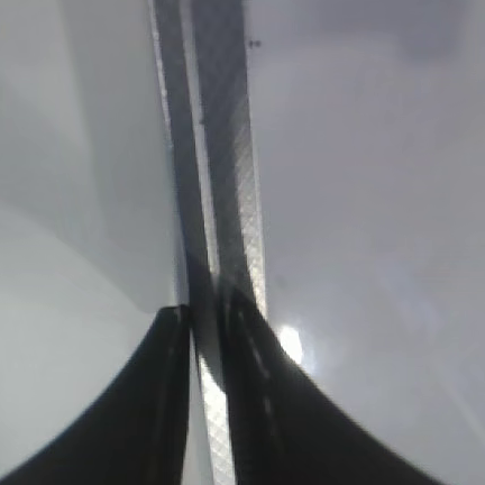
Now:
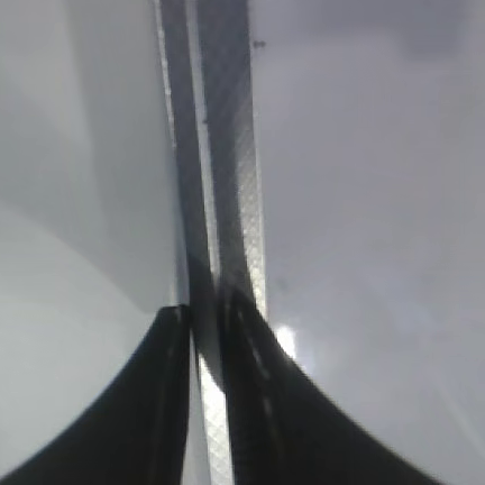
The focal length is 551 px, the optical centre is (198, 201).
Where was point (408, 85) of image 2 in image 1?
[410, 83]
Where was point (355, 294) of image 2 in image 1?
[359, 294]
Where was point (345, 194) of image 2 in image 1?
[348, 193]
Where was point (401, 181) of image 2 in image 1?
[405, 179]
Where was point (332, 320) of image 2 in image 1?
[337, 320]
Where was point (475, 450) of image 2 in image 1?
[483, 451]
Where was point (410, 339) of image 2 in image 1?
[416, 339]
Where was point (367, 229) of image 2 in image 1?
[371, 228]
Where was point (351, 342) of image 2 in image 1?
[356, 342]
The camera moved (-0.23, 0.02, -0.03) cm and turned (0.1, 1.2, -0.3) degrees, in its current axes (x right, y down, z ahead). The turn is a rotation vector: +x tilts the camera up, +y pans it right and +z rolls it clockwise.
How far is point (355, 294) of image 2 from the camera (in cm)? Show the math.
Match in image 1: (359, 294)
Lens distortion: small
Without the rotation = (359, 294) rotated by (-0.1, -1.2, 0.3) degrees = (346, 295)
Shift in x = 346 - 355 = -9 px, too small to triangulate
Depth ≈ 15.1 cm
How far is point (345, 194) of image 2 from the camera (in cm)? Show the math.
Match in image 1: (348, 193)
Lens distortion: small
Without the rotation = (348, 193) rotated by (-0.1, -1.2, 0.3) degrees = (336, 195)
Shift in x = 336 - 345 = -9 px, too small to triangulate
Depth ≈ 13.9 cm
